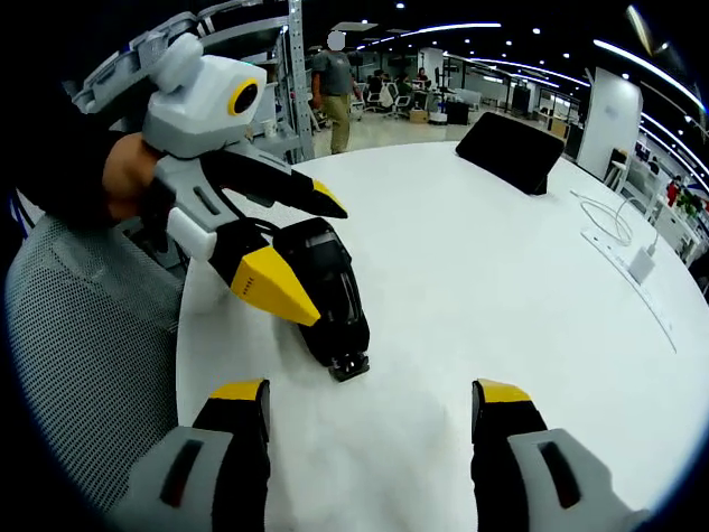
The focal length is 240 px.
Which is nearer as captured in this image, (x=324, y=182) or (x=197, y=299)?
(x=197, y=299)

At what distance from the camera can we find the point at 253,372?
6.50 inches

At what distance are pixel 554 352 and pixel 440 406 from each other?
0.122 m

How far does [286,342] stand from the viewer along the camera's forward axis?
184 mm

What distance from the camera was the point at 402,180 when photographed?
37.8 centimetres

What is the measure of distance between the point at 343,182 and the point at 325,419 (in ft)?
1.153

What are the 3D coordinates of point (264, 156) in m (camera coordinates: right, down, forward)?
(-0.078, -0.095, 0.180)

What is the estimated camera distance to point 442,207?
31.2cm

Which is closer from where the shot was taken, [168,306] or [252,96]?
[252,96]

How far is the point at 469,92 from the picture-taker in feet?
12.078

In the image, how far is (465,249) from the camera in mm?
247

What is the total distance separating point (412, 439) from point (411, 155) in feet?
1.678

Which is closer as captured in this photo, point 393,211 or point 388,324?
point 388,324

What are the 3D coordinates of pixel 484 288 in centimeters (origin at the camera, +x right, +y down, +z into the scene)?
(12.6, 2.1, 20.6)

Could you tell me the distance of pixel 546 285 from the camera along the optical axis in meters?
0.200

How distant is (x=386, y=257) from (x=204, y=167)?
0.189m

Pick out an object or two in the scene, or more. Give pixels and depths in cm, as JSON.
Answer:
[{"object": "tape measure", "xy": [332, 290], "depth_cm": 13.6}]

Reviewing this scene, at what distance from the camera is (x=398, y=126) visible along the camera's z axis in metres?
3.507
